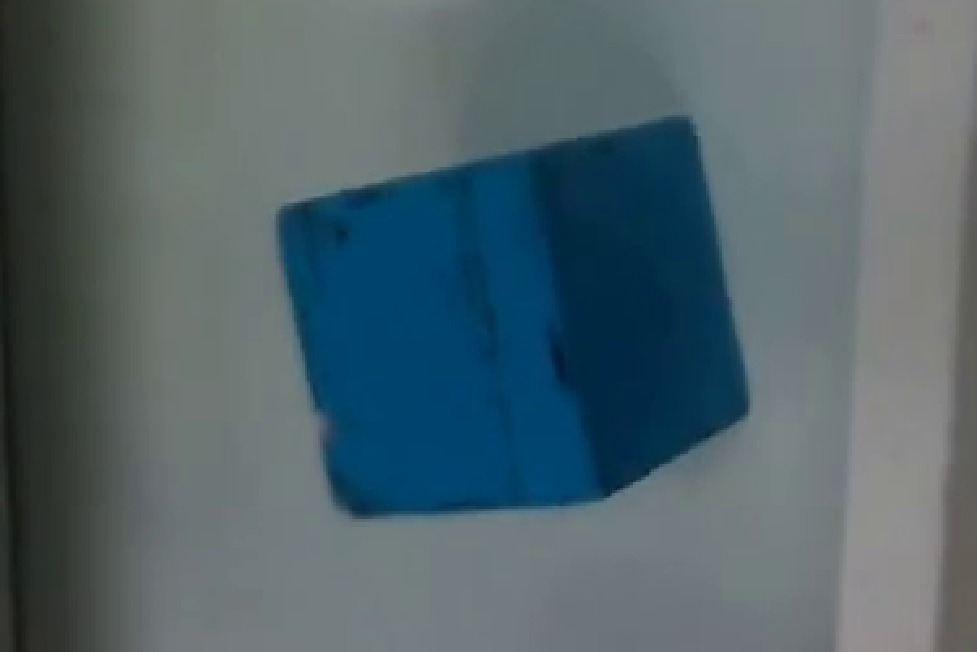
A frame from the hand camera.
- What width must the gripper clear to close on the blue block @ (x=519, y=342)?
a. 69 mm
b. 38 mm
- a
